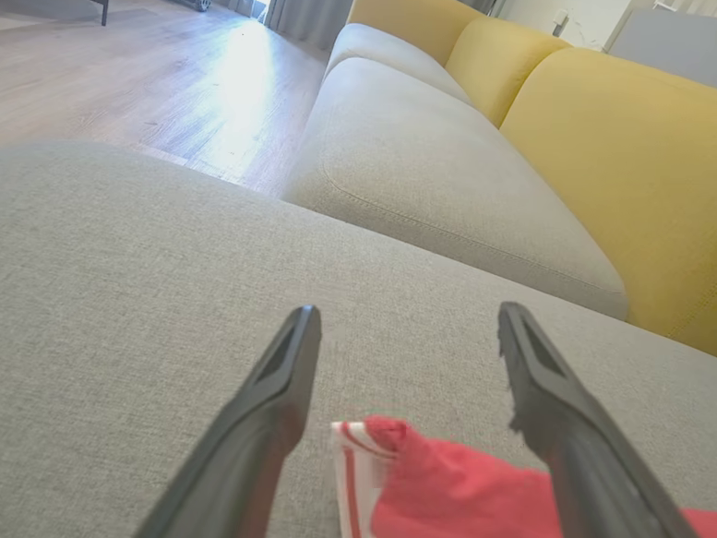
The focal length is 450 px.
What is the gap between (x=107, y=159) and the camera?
390mm

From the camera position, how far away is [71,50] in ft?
5.096

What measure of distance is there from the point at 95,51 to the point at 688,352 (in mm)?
1921

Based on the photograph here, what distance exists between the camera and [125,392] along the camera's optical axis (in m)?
0.206

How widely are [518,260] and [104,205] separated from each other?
0.504 meters

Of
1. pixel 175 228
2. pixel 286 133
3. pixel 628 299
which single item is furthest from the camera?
pixel 286 133

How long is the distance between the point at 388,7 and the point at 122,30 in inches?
55.13

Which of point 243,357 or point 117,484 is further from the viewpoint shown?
point 243,357

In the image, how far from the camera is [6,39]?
143.3 centimetres

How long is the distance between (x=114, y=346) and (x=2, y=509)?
0.081 metres

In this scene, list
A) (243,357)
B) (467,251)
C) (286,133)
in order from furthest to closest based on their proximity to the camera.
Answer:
(286,133) → (467,251) → (243,357)

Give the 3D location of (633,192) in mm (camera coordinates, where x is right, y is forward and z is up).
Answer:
(527, 815, 148)

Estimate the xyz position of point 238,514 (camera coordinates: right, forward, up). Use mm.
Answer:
(-17, 63, -34)

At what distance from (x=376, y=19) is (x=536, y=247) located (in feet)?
7.909

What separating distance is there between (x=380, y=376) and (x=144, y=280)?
0.145 metres

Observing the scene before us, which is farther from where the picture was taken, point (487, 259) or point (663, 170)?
point (663, 170)

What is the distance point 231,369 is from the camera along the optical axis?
0.232 metres

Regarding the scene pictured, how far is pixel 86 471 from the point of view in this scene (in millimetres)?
175

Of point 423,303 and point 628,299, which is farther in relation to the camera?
point 628,299

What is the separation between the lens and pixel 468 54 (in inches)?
87.86

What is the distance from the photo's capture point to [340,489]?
19.5 cm

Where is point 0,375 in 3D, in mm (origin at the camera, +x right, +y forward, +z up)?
(-148, 196, -44)

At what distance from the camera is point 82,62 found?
4.945 ft
